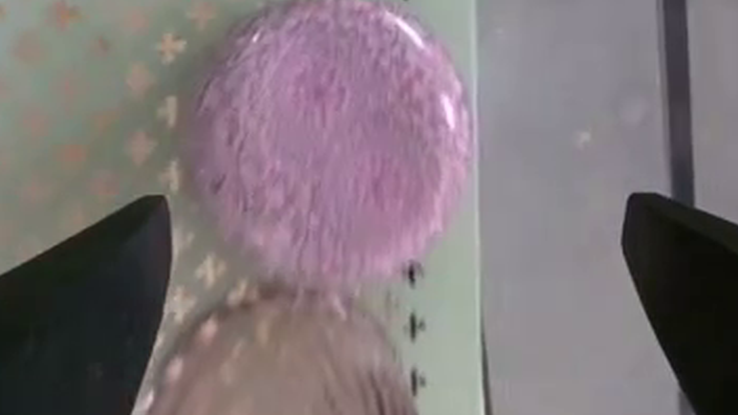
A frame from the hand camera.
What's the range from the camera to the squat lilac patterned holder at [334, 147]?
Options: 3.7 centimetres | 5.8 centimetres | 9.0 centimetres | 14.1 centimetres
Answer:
14.1 centimetres
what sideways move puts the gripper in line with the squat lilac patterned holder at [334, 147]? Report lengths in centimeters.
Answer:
Left: 1.4 centimetres
